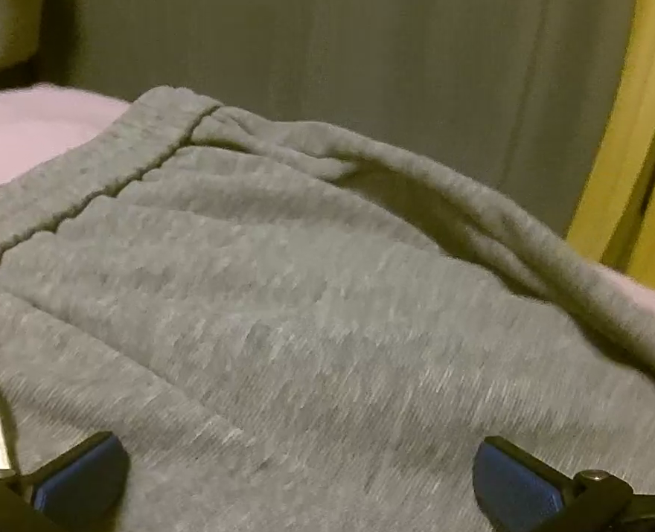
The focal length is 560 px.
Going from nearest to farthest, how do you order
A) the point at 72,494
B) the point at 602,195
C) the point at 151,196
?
1. the point at 72,494
2. the point at 151,196
3. the point at 602,195

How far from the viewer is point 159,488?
0.133 m

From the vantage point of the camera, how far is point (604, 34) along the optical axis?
848 millimetres

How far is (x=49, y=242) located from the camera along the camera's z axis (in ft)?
0.672

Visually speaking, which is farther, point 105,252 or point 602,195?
point 602,195

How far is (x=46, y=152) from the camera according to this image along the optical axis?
0.323m

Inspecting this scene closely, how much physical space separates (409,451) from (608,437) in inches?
2.76

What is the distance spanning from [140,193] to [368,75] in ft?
2.912

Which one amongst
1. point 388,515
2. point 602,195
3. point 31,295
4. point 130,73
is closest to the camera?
point 388,515

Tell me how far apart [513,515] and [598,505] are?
0.037 metres

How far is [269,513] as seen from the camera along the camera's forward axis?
0.134 metres

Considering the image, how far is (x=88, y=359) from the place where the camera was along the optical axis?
158 mm

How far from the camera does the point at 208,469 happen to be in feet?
0.461

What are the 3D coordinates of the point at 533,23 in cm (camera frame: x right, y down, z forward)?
(36.0, -42.8, 87.3)

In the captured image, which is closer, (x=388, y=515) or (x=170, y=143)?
(x=388, y=515)

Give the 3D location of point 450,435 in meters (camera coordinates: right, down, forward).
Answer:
(0.036, 0.049, 0.156)

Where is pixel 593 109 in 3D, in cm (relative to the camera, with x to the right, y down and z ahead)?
(48.1, -29.0, 91.1)

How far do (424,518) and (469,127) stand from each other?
37.91 inches

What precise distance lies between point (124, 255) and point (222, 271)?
0.039 m

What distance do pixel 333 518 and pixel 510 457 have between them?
1.93 inches

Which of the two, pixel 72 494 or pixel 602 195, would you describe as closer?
pixel 72 494

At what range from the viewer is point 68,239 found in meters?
0.214

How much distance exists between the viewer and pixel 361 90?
107.5 cm
